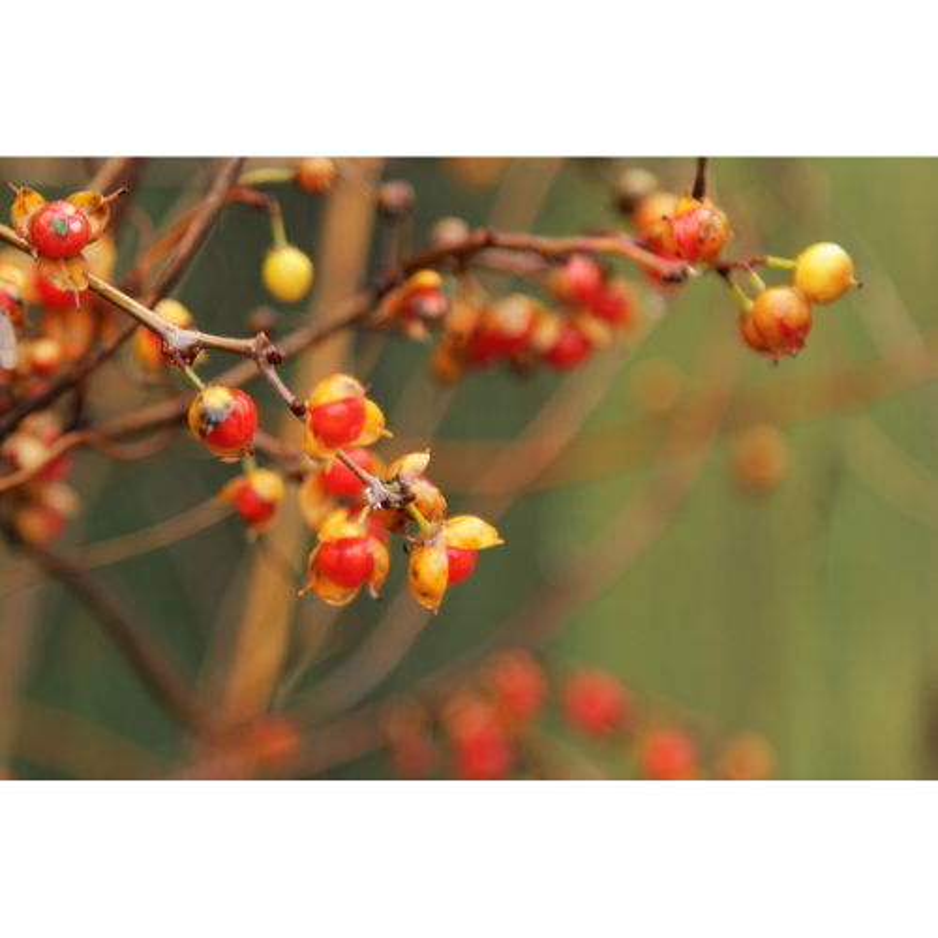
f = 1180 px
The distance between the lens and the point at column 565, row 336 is 8.3 in.
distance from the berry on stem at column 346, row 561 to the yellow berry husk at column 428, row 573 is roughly 0.4 in
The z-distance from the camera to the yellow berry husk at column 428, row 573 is 5.5 in.
